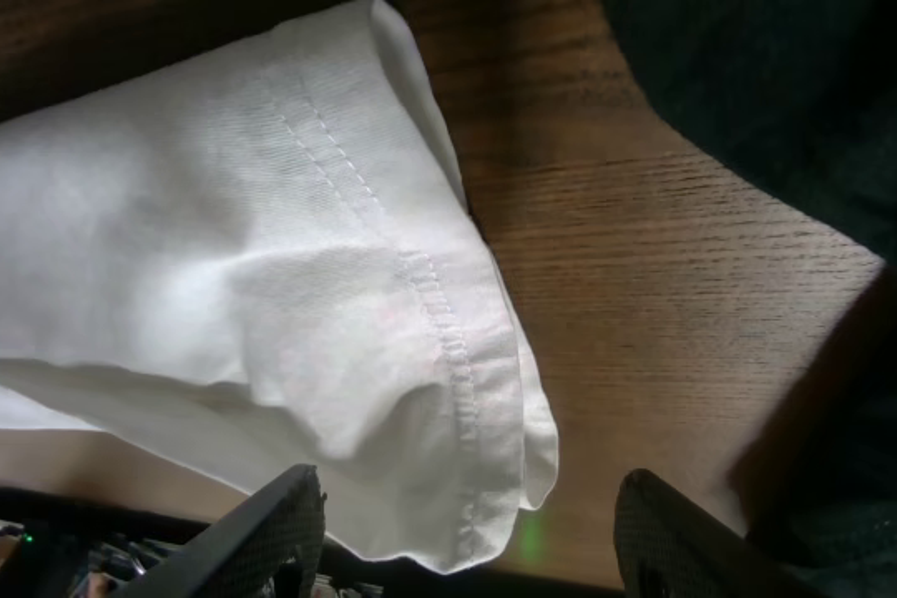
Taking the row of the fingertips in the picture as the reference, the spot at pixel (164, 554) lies below it.
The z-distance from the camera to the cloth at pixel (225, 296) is 13.8 centimetres.
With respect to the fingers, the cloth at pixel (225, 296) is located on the left.
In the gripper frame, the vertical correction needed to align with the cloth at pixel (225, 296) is 1.4 centimetres up.
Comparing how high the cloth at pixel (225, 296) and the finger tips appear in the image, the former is higher.
